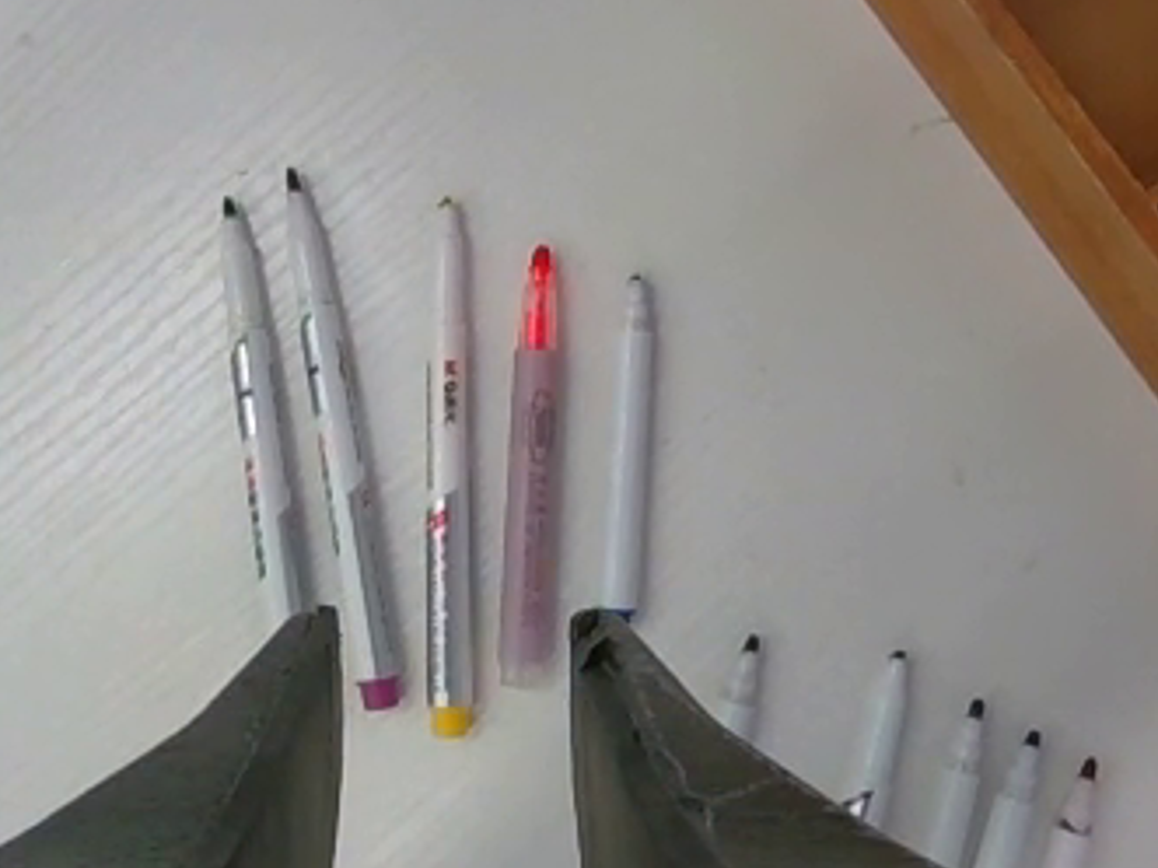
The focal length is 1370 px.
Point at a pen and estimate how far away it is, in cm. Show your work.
Pixel: (344, 456)
Endpoints: (300, 175), (382, 708)
Size in pixels = sqrt((382 - 300)^2 + (708 - 175)^2) = 539 px
Physical size: about 13.3 cm
Depth = focal length * physical size / size in pixels = 1370 * 13.3 / 539 = 33.8 cm
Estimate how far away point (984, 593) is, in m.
0.315
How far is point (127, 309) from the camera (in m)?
0.348
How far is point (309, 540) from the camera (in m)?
0.338
